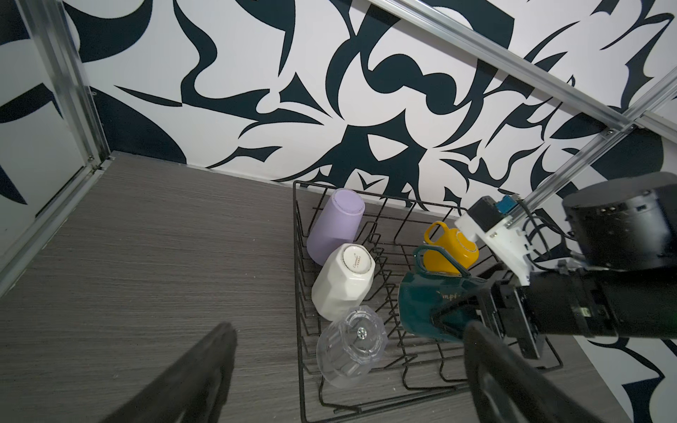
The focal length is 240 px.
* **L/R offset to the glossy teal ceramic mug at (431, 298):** 10.9 centimetres to the right
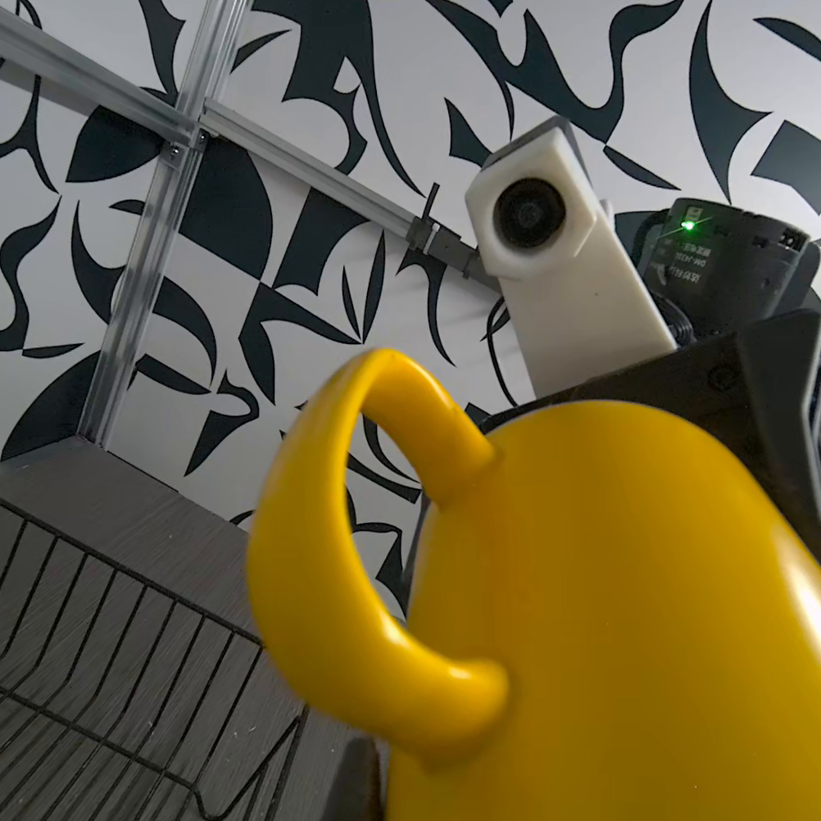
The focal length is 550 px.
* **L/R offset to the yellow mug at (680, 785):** 2.8 centimetres to the right
